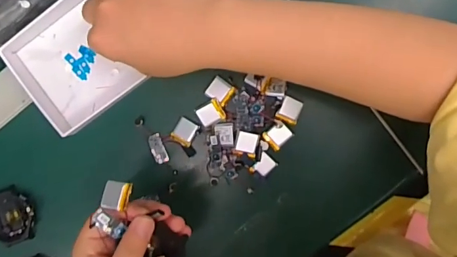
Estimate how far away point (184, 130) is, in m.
0.405
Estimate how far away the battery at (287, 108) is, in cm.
40.1
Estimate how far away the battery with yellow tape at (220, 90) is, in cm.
40.6
